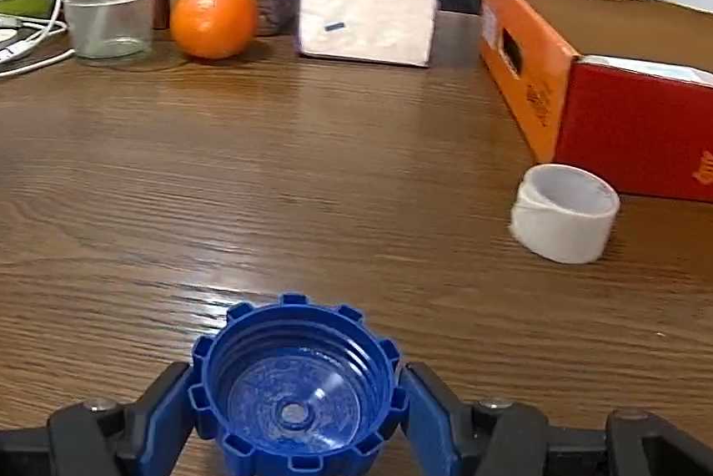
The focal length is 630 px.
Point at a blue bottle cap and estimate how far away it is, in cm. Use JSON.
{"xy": [301, 399], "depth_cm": 15.0}
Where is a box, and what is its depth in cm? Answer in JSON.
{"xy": [658, 135], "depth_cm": 28.2}
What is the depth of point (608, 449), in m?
0.087
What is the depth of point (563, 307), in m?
0.232
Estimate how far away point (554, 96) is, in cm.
29.5
